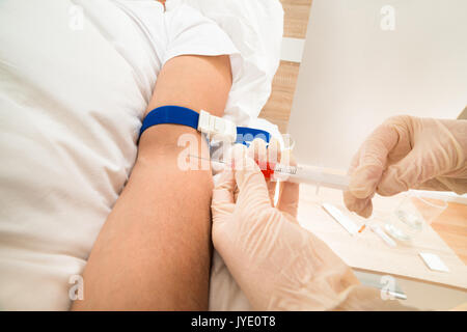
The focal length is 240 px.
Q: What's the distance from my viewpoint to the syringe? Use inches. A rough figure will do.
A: 10 inches
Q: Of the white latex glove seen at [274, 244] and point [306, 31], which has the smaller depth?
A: The white latex glove seen at [274, 244]
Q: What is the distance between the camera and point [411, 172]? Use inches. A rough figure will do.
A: 9 inches
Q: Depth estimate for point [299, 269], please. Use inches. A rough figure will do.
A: 7 inches
